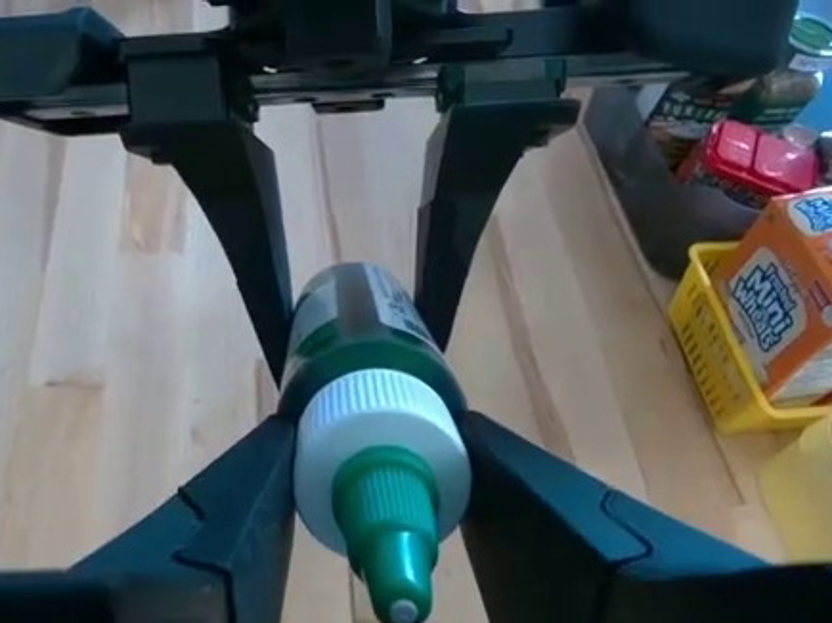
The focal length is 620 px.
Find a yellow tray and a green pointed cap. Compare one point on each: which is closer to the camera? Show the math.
Yellow tray: at (737, 402), depth ≈ 34.4 cm
Green pointed cap: at (383, 488), depth ≈ 8.5 cm
Comparison: 8.5 < 34.4
Closer: green pointed cap
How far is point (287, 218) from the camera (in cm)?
43.0
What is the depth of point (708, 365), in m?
0.368
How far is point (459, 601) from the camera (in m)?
0.315
